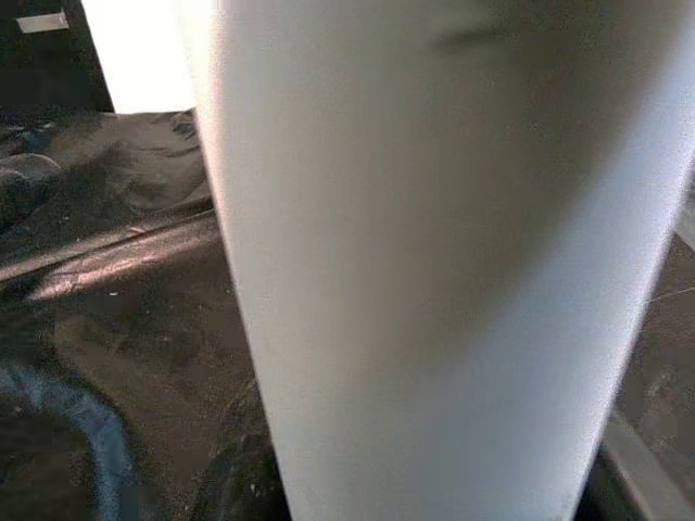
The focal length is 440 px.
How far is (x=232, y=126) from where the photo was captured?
0.068 m

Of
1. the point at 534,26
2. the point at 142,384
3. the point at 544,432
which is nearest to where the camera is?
the point at 534,26

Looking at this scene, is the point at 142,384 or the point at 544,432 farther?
the point at 142,384

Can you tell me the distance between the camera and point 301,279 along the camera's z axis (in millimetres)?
66

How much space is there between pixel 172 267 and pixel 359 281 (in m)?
0.220

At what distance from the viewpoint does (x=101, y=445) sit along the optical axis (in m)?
0.166

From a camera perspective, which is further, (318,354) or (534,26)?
(318,354)

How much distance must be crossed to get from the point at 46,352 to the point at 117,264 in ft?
0.222

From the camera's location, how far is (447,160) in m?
0.050

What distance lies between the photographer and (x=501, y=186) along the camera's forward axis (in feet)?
0.169

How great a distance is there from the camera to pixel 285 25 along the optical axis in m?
0.054

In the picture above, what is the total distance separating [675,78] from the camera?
2.04 inches

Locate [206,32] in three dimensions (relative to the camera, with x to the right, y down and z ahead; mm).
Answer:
(-23, -37, 73)

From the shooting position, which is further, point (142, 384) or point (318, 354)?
point (142, 384)

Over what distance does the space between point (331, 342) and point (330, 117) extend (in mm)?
33

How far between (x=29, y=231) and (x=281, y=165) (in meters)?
0.278

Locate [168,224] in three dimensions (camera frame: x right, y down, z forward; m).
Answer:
(-0.118, -0.020, 0.290)

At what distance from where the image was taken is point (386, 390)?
6.5cm

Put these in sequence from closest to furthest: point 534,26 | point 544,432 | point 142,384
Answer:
point 534,26 → point 544,432 → point 142,384

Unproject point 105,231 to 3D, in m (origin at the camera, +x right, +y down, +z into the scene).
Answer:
(-0.153, -0.014, 0.277)

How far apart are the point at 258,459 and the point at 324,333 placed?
2.7 centimetres

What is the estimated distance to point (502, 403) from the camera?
0.063 m
